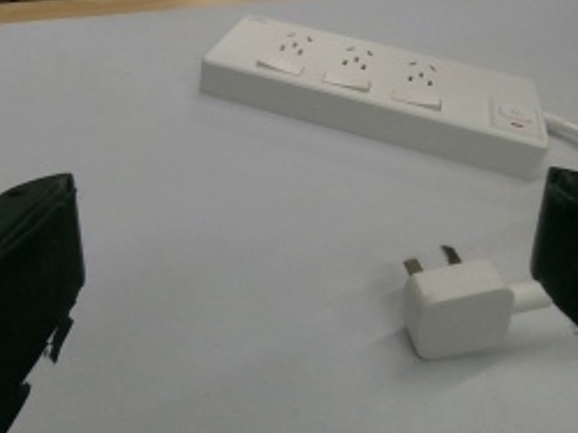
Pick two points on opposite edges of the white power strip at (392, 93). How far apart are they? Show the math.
Real size ≈ 21.1 cm
Edges: (214, 47), (547, 134)
Size in the image = √((547 − 214)² + (134 − 47)²) = 344 px
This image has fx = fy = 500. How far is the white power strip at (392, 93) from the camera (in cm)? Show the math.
Distance = focal length × real size / size in the image = 500 × 21.1 / 344 = 30.7 cm
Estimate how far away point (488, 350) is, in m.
0.20
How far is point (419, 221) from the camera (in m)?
0.26
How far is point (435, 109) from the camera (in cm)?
29.9
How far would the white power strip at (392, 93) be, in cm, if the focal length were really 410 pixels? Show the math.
Distance = focal length × real size / size in the image = 410 × 21.1 / 344 = 25.1 cm
